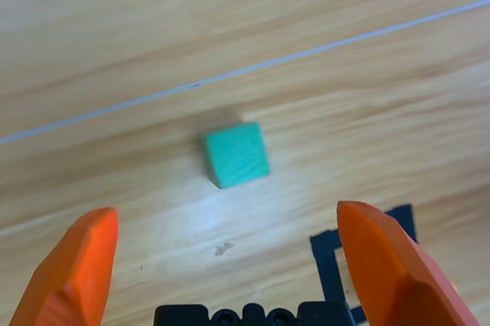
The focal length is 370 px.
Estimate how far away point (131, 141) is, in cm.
29.7
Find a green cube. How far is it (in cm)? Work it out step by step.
Position in the image: (237, 154)
Opposite edges: (205, 163), (265, 146)
Size in pixels = √((265 - 205)² + (163 - 146)²) = 62 px
Real size ≈ 4.6 cm
Distance = focal length · real size / size in pixels = 370 · 4.6 / 62 = 27.5 cm
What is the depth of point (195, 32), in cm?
29.0
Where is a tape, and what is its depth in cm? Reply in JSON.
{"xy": [326, 250], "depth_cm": 33.9}
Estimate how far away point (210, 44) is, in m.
0.29
